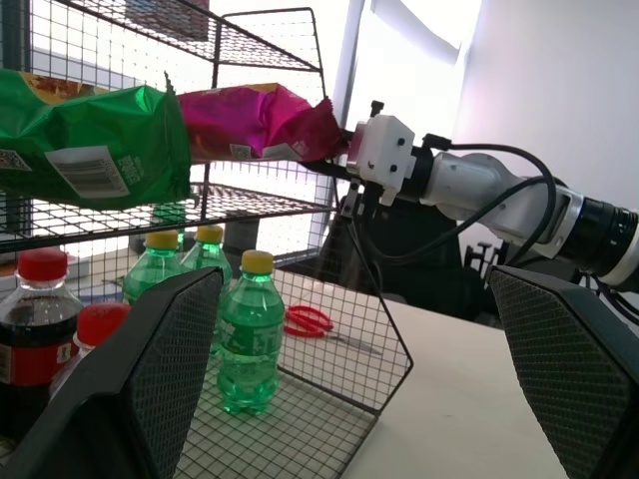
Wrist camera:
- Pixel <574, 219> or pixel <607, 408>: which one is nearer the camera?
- pixel <607, 408>
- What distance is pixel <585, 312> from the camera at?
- 2.7 inches
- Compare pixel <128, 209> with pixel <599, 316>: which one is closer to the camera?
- pixel <599, 316>
